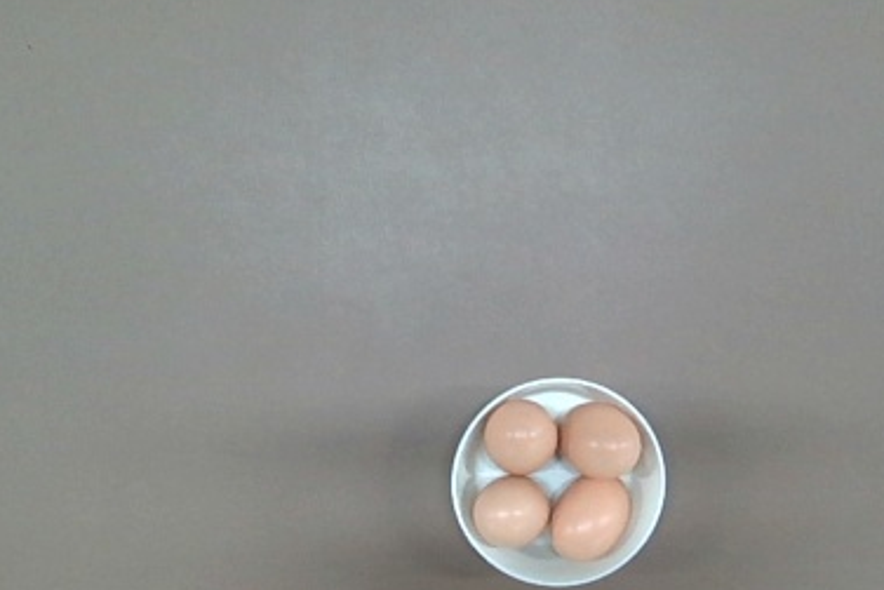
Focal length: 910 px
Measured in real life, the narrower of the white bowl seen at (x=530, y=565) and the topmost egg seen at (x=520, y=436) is the topmost egg.
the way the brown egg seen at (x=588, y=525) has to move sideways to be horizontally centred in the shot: left.
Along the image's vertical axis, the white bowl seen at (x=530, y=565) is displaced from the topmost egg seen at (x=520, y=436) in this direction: down.
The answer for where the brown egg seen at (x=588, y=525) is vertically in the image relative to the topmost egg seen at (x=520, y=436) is down.
